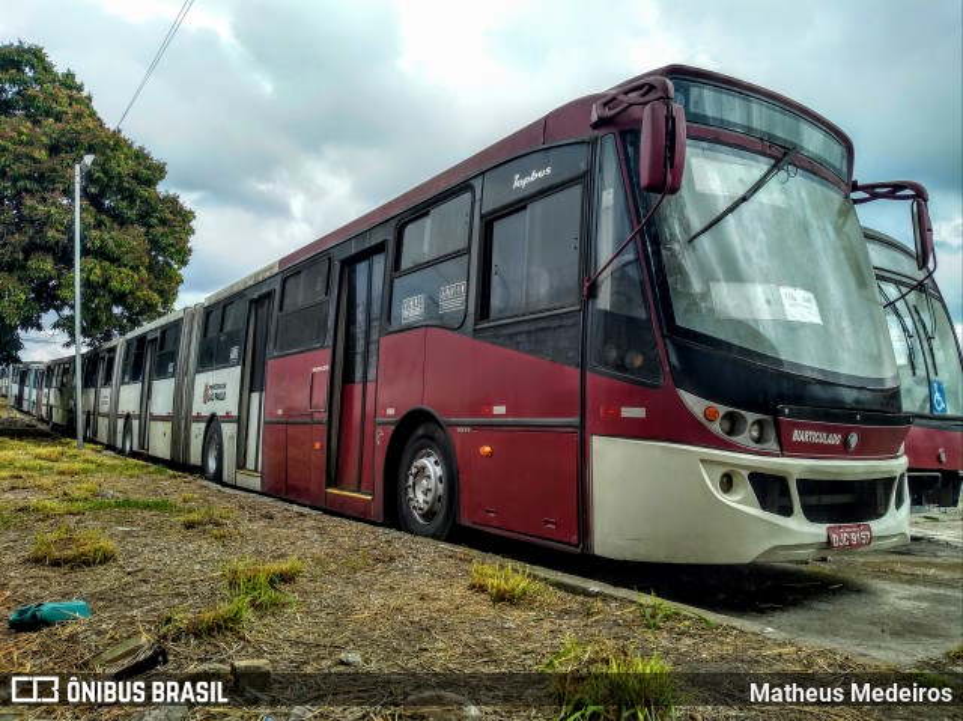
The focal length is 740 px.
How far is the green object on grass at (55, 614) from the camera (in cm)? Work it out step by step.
Opposite edges: (8, 623), (89, 606)
True span ≈ 34.9 cm
Span in the image = √((89 − 8)² + (623 − 606)²) = 83 px
Depth = focal length × true span ÷ span in the image = 740 × 34.9 ÷ 83 = 311.2 cm
